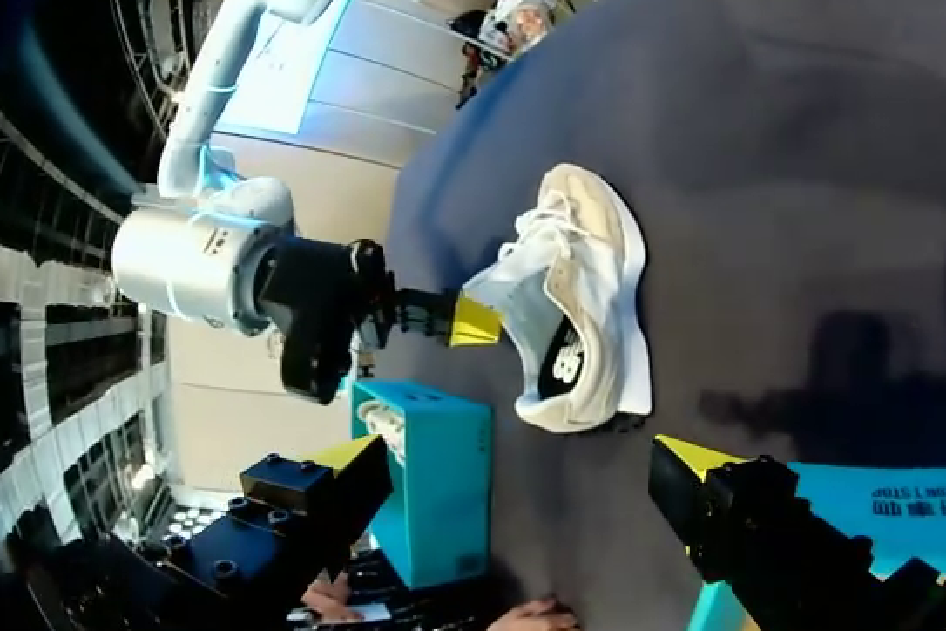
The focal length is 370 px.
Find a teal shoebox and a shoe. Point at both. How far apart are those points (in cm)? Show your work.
Teal shoebox: pixel (431, 525), depth ≈ 45.0 cm
Shoe: pixel (563, 284), depth ≈ 30.1 cm
Gap in the image plane ≈ 37.2 cm
Depth gap = 45.0 − 30.1 = 14.9 cm
Total distance = √(gap in the image plane² + depth gap²) = √(37.2² + 14.9²) = 40.1 cm
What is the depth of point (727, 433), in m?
0.260
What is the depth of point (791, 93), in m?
0.223
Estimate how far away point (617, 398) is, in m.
0.313
